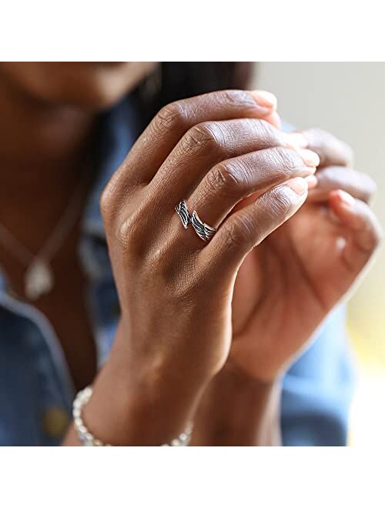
Which is physically bigger? the silver beaded bracelet or the silver ring at (194,222)
[a] the silver ring [b] the silver beaded bracelet
[b] the silver beaded bracelet
Measure how far the silver beaded bracelet at (95,442) and the silver ring at (194,222) are from each other.
[a] 0.05 meters [b] 0.09 meters [c] 0.15 meters
[c] 0.15 meters
camera to the silver ring at (194,222) distance pls
[a] 0.74 meters [b] 1.44 meters [c] 2.79 meters [d] 0.38 meters
[d] 0.38 meters
